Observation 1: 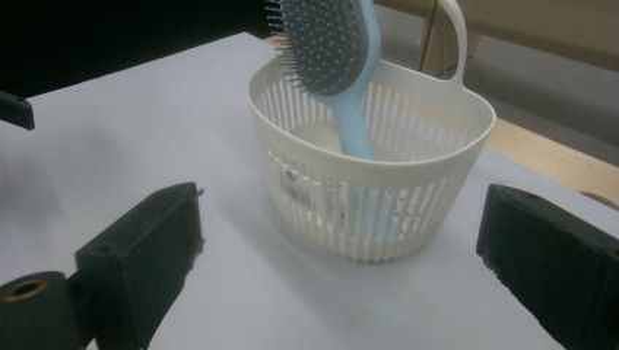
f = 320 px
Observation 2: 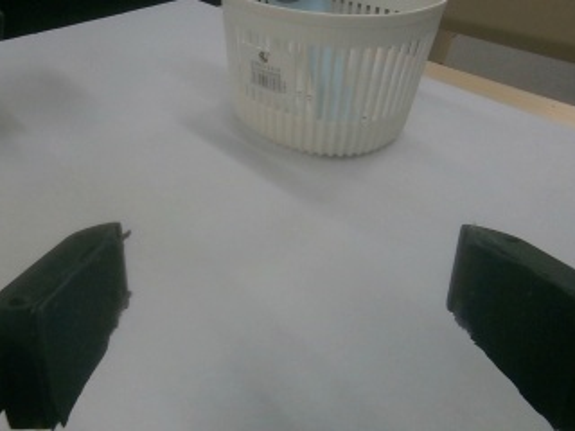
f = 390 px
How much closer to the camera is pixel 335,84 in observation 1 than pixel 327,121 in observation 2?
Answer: 54 mm
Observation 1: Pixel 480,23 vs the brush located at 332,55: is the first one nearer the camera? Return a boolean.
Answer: false
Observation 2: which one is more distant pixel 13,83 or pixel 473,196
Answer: pixel 13,83
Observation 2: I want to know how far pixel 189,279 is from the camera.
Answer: 207 mm
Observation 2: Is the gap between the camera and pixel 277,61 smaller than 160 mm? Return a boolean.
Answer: false
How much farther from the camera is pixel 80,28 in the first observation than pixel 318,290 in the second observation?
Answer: 334 mm
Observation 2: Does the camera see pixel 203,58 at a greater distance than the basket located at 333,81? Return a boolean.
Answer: true
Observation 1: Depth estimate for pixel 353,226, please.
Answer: 200 mm
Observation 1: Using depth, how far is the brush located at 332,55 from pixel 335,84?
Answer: 20 mm
